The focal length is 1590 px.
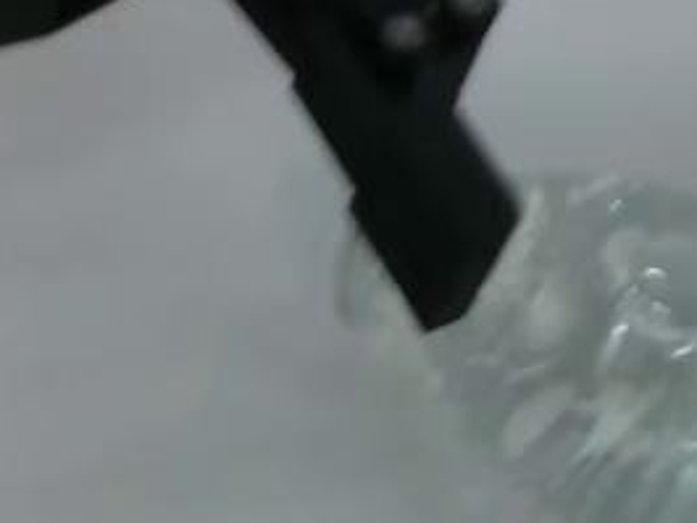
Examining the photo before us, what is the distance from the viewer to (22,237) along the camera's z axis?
1.069ft

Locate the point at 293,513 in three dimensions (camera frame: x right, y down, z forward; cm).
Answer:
(-1.0, 4.5, 28.1)

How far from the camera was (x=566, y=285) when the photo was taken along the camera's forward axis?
0.811ft

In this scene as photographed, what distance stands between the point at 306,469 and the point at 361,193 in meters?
0.115

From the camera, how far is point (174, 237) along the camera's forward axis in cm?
32.2

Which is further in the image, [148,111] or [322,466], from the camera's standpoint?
[148,111]

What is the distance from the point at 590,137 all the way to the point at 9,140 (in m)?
0.121

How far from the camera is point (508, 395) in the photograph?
0.838 feet

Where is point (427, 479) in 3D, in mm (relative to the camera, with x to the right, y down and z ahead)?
(14, 39, 282)

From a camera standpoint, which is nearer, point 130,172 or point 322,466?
point 322,466

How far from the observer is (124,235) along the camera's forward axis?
32.3 cm

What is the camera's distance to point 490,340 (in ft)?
0.841

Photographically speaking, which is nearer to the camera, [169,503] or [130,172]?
[169,503]

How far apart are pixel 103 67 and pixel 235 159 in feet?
0.132

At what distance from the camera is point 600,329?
0.797ft

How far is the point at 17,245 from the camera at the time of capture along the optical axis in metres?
0.325

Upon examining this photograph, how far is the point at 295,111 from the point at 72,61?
51 mm

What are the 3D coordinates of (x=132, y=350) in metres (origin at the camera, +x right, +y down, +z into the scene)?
(-0.041, 0.017, 0.306)

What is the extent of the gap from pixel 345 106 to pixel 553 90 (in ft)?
0.538

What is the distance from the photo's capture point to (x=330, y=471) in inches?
11.23

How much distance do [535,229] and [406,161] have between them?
0.273 ft
